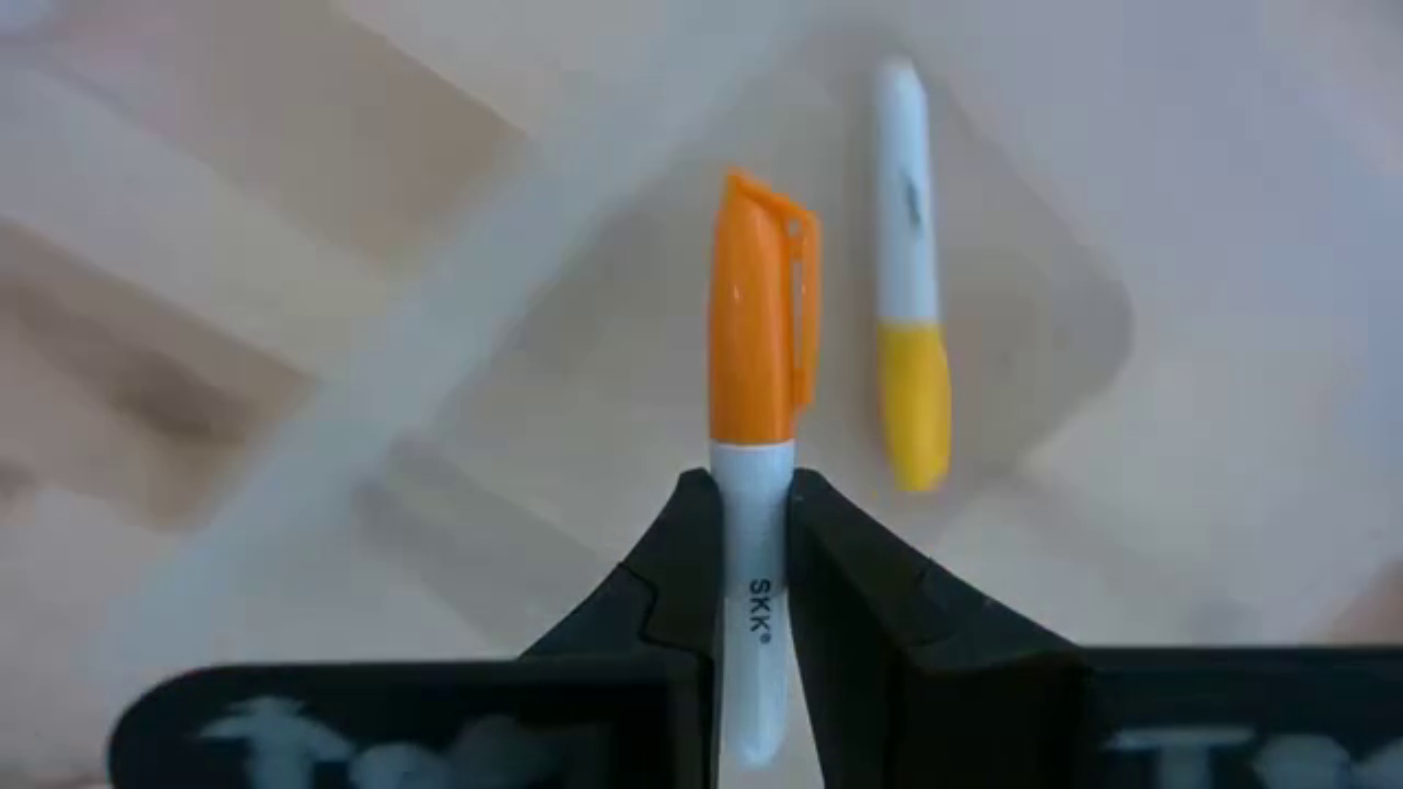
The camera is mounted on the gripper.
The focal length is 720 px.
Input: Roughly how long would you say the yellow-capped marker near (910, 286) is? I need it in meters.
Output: I'd put the yellow-capped marker near (910, 286) at 0.091m.
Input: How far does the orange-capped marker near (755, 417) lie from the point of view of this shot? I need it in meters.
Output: About 0.093m from the camera.
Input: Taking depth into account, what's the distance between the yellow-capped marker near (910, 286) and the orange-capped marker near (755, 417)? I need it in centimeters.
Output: About 7.3cm.
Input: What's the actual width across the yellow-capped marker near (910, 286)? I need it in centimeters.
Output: It measures about 1.3cm.
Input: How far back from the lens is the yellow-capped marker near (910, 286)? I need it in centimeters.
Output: Roughly 15.0cm from the viewpoint.
